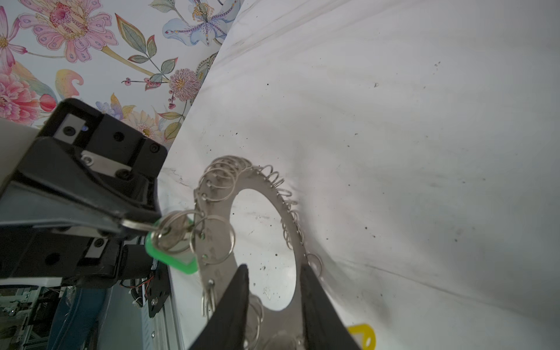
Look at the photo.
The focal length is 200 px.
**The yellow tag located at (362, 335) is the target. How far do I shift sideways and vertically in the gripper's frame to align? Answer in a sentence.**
Move the gripper 70 millimeters to the right and 90 millimeters down.

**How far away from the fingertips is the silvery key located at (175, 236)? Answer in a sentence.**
The gap is 49 millimeters.

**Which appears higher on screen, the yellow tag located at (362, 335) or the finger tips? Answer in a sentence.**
The finger tips are higher in the picture.

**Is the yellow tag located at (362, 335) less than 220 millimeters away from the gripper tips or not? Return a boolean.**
true

